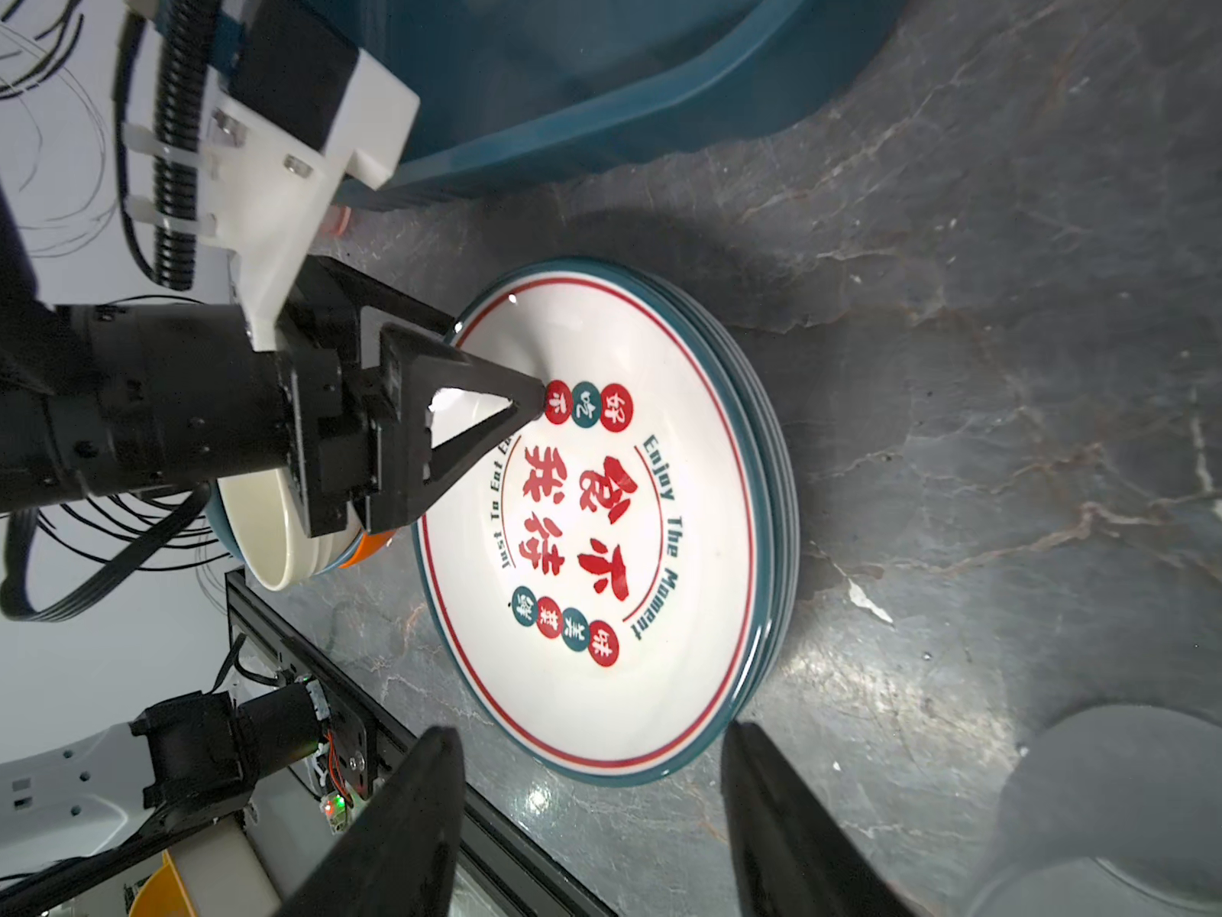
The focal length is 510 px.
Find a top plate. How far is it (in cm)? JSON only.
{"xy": [593, 549], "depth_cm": 22.3}
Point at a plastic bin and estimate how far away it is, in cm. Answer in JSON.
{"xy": [557, 87], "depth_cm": 24.3}
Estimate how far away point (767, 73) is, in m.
0.129
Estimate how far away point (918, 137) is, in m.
0.155
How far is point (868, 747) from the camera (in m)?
0.177
